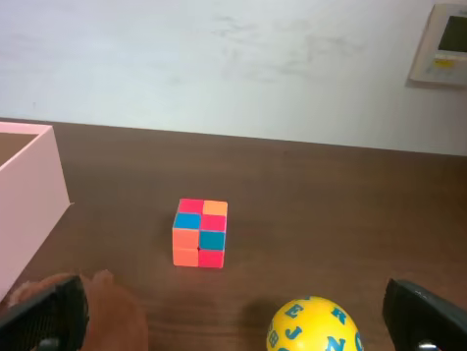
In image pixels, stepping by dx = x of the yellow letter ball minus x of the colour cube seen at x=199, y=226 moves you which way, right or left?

Right

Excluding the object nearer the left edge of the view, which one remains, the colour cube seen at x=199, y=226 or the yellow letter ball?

The yellow letter ball

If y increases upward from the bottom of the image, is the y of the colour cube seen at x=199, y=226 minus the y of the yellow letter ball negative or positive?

Positive

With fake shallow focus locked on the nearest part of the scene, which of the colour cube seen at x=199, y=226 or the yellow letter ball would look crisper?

The yellow letter ball

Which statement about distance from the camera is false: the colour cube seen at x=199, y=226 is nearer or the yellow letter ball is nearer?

The colour cube is nearer

